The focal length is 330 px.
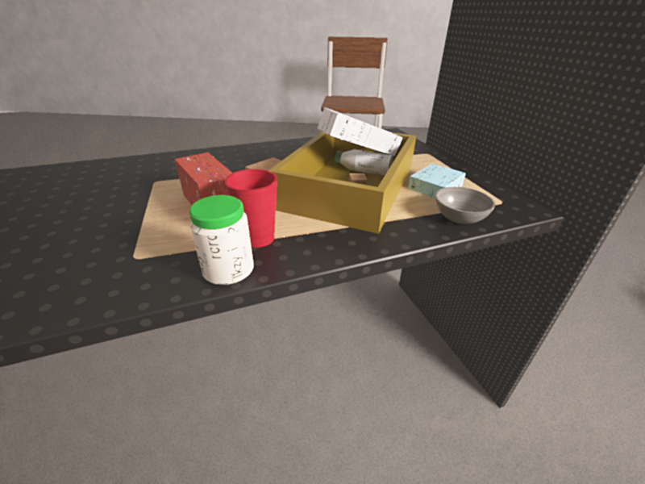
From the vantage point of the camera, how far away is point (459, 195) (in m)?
0.609

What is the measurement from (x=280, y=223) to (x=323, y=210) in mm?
77

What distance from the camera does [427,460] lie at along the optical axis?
0.909 m

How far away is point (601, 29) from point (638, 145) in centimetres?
22.0

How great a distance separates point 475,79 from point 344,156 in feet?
1.492

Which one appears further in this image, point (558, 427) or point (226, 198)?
point (558, 427)

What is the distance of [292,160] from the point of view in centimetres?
61.1

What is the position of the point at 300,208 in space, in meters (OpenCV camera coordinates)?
(-0.039, -0.058, 0.578)

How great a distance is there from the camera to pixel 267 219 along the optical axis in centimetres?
48.5

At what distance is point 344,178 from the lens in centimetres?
71.3

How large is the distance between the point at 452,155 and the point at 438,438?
83.2cm

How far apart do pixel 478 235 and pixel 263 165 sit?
0.446 meters

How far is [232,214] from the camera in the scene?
39.1cm

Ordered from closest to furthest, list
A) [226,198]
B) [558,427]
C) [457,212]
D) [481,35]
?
1. [226,198]
2. [457,212]
3. [481,35]
4. [558,427]

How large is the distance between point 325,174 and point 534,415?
97.2 centimetres

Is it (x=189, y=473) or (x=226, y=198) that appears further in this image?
(x=189, y=473)

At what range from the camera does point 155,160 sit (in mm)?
792

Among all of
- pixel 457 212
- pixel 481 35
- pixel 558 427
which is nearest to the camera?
pixel 457 212

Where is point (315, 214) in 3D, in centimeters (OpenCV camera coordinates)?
(-1.2, -4.8, 57.2)

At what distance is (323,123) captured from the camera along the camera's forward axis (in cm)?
61.0

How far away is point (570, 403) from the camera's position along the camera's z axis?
1.044 m

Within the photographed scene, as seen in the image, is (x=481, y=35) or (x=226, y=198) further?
(x=481, y=35)

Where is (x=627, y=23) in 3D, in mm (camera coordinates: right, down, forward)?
(514, -367, 560)
